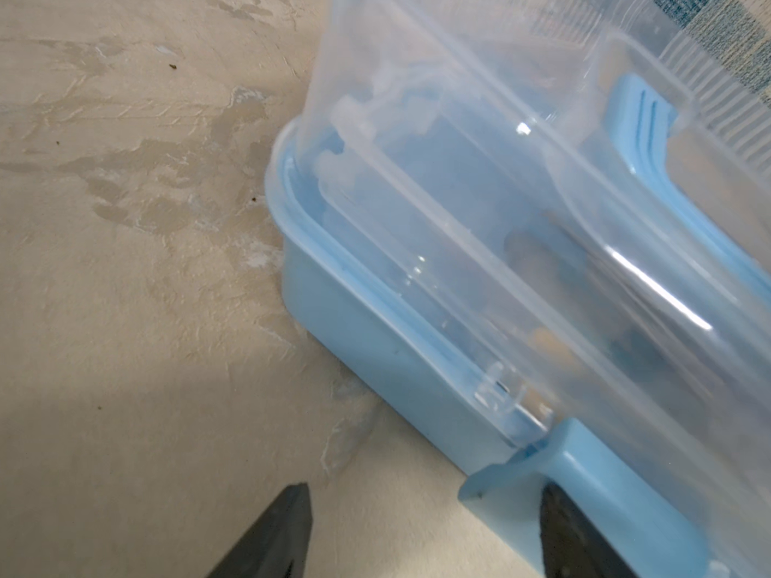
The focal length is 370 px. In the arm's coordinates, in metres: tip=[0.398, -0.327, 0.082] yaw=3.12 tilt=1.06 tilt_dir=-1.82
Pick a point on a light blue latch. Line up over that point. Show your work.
Light blue latch: pixel (589, 479)
Spot straight below the gripper: (359, 520)
Error right in the image ~ 0.035 m
Error up in the image ~ 0.006 m
Image right, in the arm's axes = (cos(yaw), sin(yaw)) = (cos(3.12), sin(3.12)) = (-1.000, 0.022)
Image up, in the arm's axes = (-sin(yaw), cos(yaw)) = (-0.022, -1.000)
Move = error right * image right + error up * image up = 0.035 * (-1.000, 0.022) + 0.006 * (-0.022, -1.000) = (-0.035, -0.005) m
New position = tip + move = (0.398, -0.327) + (-0.035, -0.005) = (0.363, -0.332) m
Distance to move = sqrt((-0.035)**2 + (-0.005)**2) = 0.035 m
Lined up already (within 0.02 m)? 0.035 >= 0.02, so no
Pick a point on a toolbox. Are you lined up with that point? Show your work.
Toolbox: pixel (350, 343)
Spot straight below the gripper: (359, 520)
Error right in the image ~ -0.017 m
Error up in the image ~ 0.055 m
Image right, in the arm's axes = (cos(yaw), sin(yaw)) = (cos(3.12), sin(3.12)) = (-1.000, 0.022)
Image up, in the arm's axes = (-sin(yaw), cos(yaw)) = (-0.022, -1.000)
Move = error right * image right + error up * image up = -0.017 * (-1.000, 0.022) + 0.055 * (-0.022, -1.000) = (0.016, -0.055) m
New position = tip + move = (0.398, -0.327) + (0.016, -0.055) = (0.414, -0.382) m
Distance to move = sqrt(0.016**2 + (-0.055)**2) = 0.057 m
Lined up (within 0.02 m)? 0.057 >= 0.02, so no
